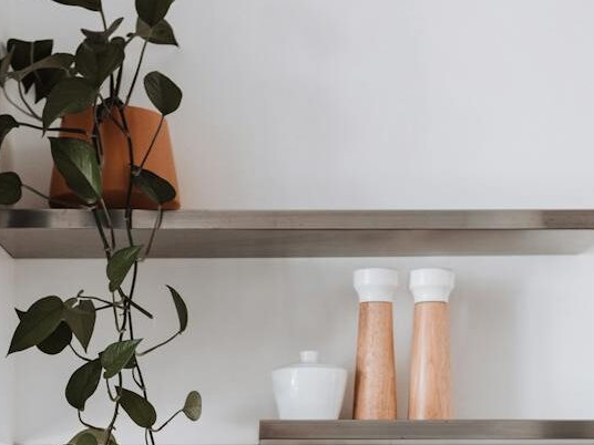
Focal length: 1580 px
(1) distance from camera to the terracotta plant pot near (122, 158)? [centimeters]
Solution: 186.0
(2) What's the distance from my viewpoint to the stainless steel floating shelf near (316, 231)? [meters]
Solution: 1.846
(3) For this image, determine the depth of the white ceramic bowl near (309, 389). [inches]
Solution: 73.6
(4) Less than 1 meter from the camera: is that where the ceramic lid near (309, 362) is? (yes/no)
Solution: No
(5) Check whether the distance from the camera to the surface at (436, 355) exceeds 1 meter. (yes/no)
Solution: Yes
